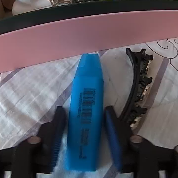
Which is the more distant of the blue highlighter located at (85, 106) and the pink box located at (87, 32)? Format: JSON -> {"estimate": "pink box"}
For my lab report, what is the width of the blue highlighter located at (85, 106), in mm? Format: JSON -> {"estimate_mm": 24}
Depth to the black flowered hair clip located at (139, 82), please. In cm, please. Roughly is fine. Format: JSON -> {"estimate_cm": 13}
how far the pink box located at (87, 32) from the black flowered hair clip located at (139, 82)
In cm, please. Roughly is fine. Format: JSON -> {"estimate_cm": 7}
